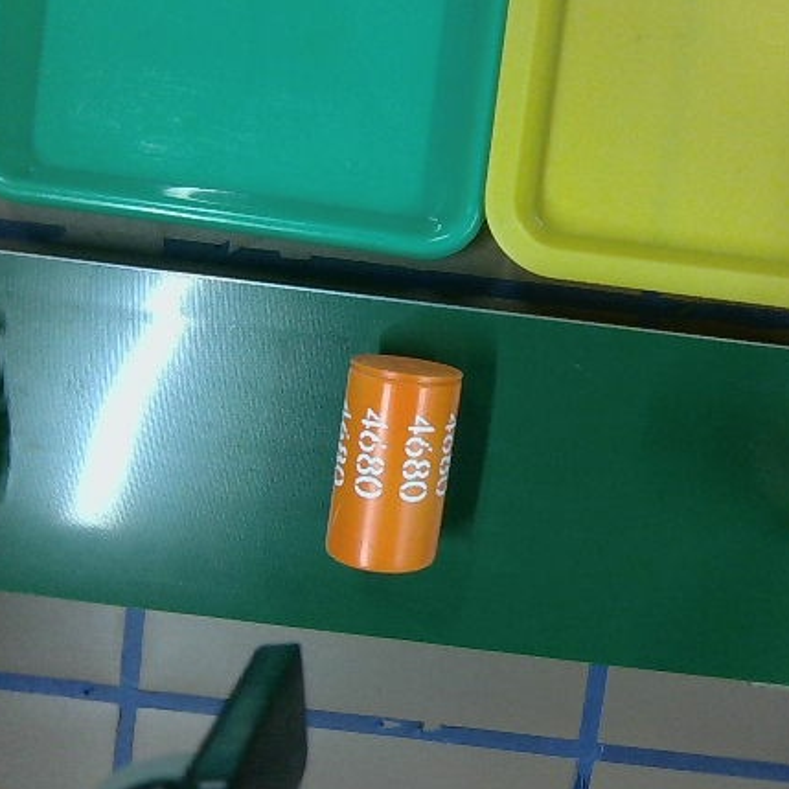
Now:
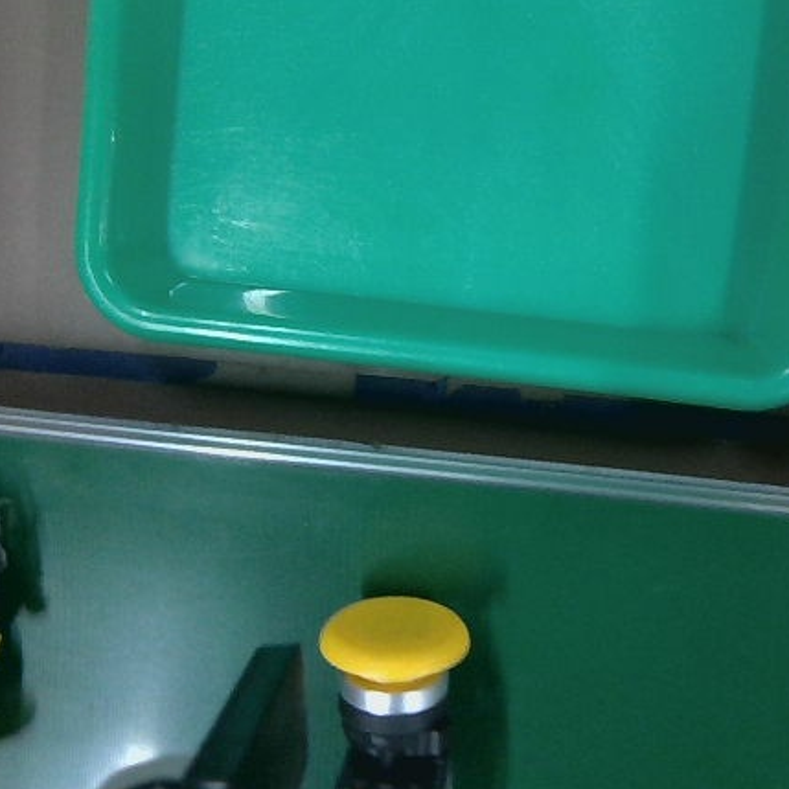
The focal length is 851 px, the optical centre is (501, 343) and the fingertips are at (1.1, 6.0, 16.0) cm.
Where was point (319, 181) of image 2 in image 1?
[142, 100]
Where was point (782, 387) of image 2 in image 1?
[445, 243]
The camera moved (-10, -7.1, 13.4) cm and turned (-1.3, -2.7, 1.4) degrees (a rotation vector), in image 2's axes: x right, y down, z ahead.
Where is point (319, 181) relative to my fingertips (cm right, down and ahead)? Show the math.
Same point in image 1: (142, 100)
Lens distortion: small
With the camera's turn undone = (142, 100) rotated by (1.3, 2.7, -1.4) degrees = (180, 92)
Shift in x = 180 − 319 = -139 px
Pixels from centre = 180 − 501 = -321 px
Depth = (focal length × move right − pixels from centre × move ahead) ÷ shift = (851 × (-10) − (-321) × 13.4) ÷ (-139) = (-8510 − (-4301.4)) ÷ (-139) = -4208.6 ÷ (-139) = 30.3 cm
Right of the camera = (x − centre x) × depth ÷ focal length = (319 − 501) × 30.3 ÷ 851 = -6.5 cm
Down from the camera = (y − centre y) × depth ÷ focal length = (181 − 343) × 30.3 ÷ 851 = -5.8 cm
Offset = (right, down, depth) − fingertips = (-6.5, -5.8, 30.3) − (1.1, 6.0, 16.0) = (-7.6, -11.8, 14.3) cm
If I closed now, would that point be between the fingertips? no
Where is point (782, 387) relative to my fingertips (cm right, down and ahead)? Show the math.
Same point in image 1: (445, 243)
Lens distortion: small
With the camera's turn undone = (445, 243) rotated by (1.3, 2.7, -1.4) degrees = (482, 225)
Shift in x = 482 − 782 = -300 px
Pixels from centre = 482 − 501 = -19 px
Depth = (focal length × move right − pixels from centre × move ahead) ÷ shift = (851 × (-10) − (-19) × 13.4) ÷ (-300) = (-8510 − (-254.6)) ÷ (-300) = -8255.4 ÷ (-300) = 27.5 cm
Right of the camera = (x − centre x) × depth ÷ focal length = (782 − 501) × 27.5 ÷ 851 = 9.1 cm
Down from the camera = (y − centre y) × depth ÷ focal length = (387 − 343) × 27.5 ÷ 851 = 1.4 cm
Offset = (right, down, depth) − fingertips = (9.1, 1.4, 27.5) − (1.1, 6.0, 16.0) = (8.0, -4.6, 11.5) cm
If I closed now, would that point be between the fingertips? no
